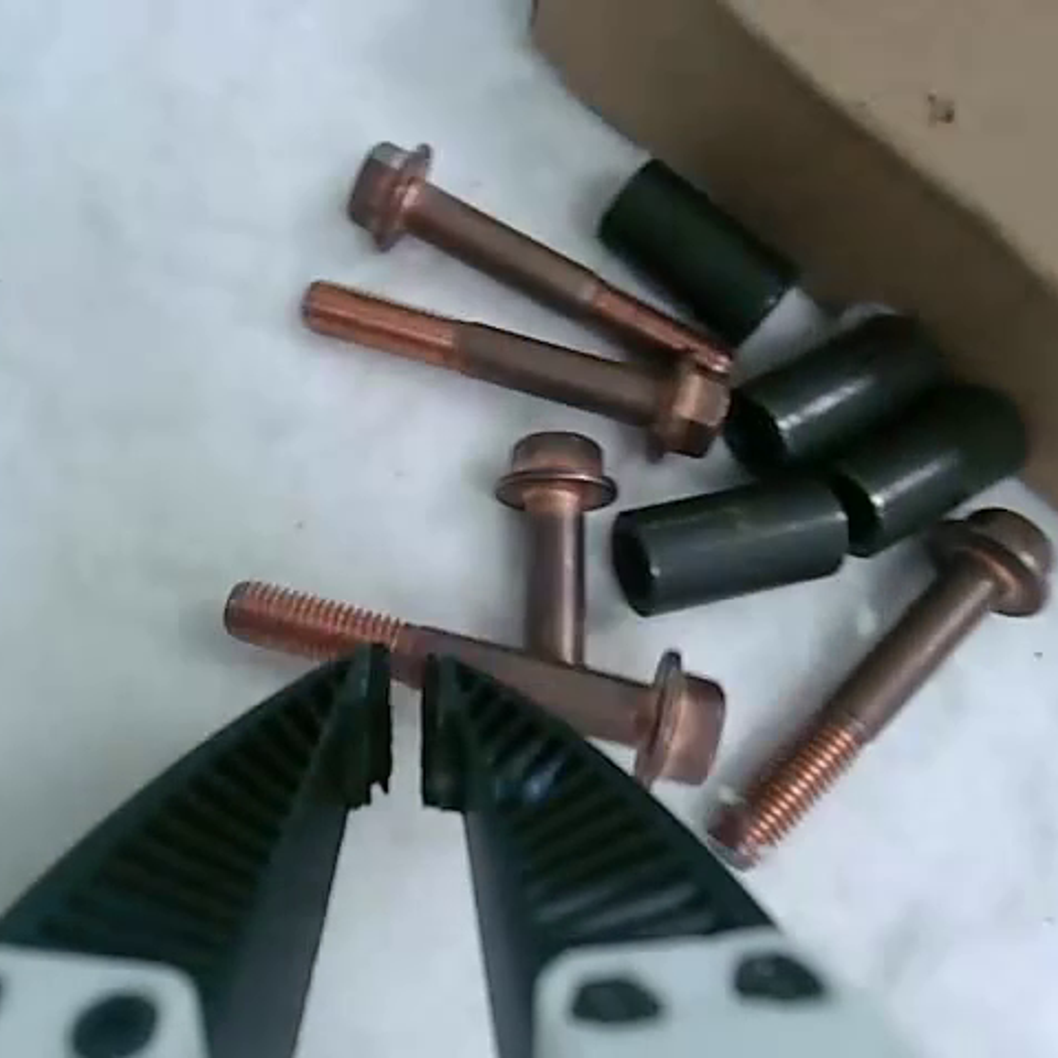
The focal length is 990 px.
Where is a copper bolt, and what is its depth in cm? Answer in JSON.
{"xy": [668, 717], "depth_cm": 15.8}
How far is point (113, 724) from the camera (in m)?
0.17
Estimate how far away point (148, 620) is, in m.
0.17
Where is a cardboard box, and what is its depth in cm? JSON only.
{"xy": [785, 122], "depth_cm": 17.5}
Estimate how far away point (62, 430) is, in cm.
18.1
